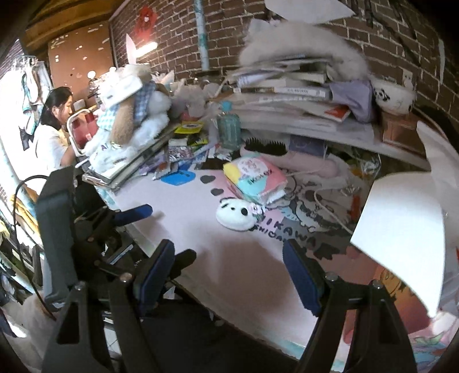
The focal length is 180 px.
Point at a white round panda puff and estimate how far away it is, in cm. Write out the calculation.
Position in the image: (235, 214)
Endpoints: (233, 230), (243, 200)
Apparent size = sqrt((243 - 233)**2 + (230 - 200)**2) = 32 px
True size ~ 4.2 cm
Depth = focal length * true size / apparent size = 180 * 4.2 / 32 = 23.6 cm
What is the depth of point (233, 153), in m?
0.387
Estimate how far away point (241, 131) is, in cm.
38.6
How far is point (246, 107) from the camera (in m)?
0.365
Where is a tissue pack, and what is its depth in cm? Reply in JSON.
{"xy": [257, 182], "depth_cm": 23.5}
